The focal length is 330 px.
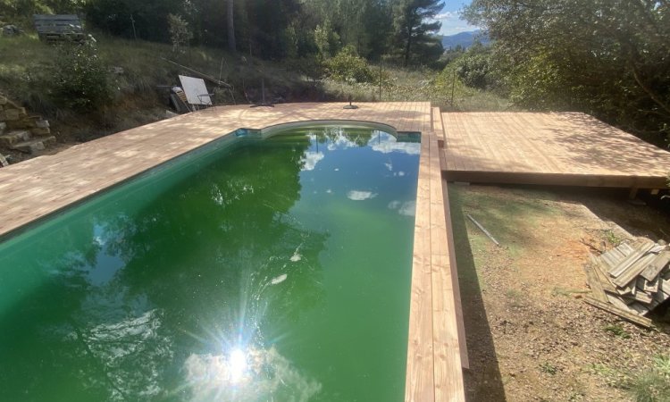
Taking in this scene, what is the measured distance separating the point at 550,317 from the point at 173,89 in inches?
317

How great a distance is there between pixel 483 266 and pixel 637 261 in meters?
0.96

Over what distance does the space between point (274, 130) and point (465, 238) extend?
424 cm

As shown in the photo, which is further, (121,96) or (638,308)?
(121,96)

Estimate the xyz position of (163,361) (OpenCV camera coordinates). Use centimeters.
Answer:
(-99, 93, 193)

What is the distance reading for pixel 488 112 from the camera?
6.99 metres

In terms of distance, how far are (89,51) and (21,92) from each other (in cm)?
131

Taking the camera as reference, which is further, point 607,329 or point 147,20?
point 147,20

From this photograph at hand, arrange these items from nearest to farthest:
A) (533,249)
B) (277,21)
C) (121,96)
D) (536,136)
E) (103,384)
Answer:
1. (103,384)
2. (533,249)
3. (536,136)
4. (121,96)
5. (277,21)

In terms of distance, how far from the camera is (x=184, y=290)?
8.09ft

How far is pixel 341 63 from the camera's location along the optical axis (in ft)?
39.2

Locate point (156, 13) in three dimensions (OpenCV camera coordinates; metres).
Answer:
(-5.03, -5.29, 9.45)

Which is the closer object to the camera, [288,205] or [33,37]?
[288,205]

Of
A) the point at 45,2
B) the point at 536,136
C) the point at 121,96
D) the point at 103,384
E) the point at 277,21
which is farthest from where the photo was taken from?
the point at 277,21

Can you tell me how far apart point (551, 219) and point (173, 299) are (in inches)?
132

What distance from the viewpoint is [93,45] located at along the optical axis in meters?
6.32

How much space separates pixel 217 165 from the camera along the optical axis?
16.0 feet

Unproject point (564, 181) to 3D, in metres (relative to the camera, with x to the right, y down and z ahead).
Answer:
(2.55, -0.21, 3.72)

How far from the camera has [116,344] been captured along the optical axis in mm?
2066

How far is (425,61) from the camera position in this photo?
936 inches

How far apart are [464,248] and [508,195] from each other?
4.51 ft

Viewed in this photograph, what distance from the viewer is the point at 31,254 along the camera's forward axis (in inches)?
111

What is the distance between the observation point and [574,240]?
284cm
